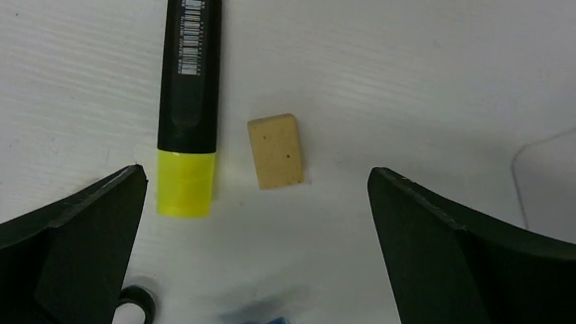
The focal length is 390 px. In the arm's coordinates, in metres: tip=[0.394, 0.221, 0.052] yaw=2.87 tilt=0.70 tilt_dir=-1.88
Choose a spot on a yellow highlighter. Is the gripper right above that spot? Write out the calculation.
Yellow highlighter: at (189, 104)
Where the gripper would land: (254, 153)
Gap right in the image ≈ -0.029 m
Gap up in the image ≈ 0.024 m
Image right, in the arm's axes = (cos(yaw), sin(yaw)) = (cos(2.87), sin(2.87)) = (-0.963, 0.268)
Image up, in the arm's axes = (-sin(yaw), cos(yaw)) = (-0.268, -0.963)
Move = gap right * image right + gap up * image up = -0.029 * (-0.963, 0.268) + 0.024 * (-0.268, -0.963) = (0.021, -0.031) m
Target = tip + move = (0.394, 0.221) + (0.021, -0.031) = (0.415, 0.190) m
Distance to move = sqrt(0.021^2 + (-0.031)^2) = 0.037 m
Lined up (within 0.02 m)? 0.037 >= 0.02, so no
